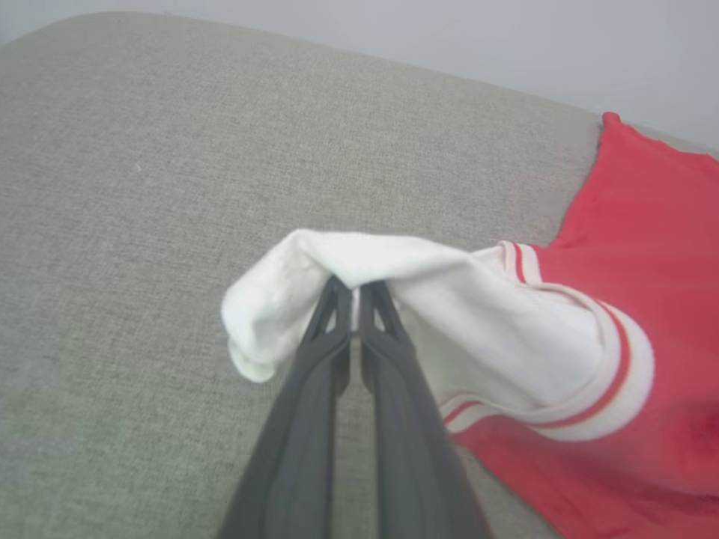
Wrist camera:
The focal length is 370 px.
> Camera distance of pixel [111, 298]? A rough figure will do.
It's 15 centimeters away.
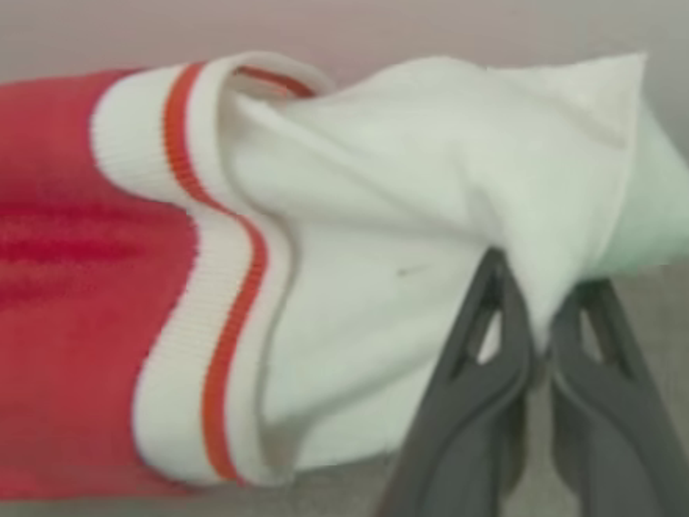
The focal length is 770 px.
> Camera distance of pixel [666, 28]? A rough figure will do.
It's 31 centimeters away.
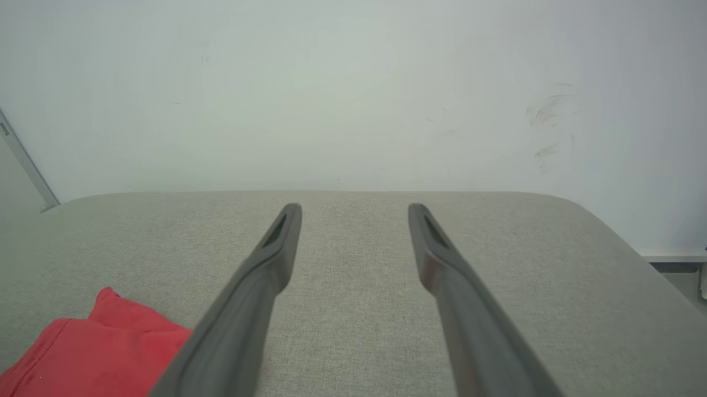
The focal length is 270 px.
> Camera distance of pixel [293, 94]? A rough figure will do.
It's 60 centimeters away.
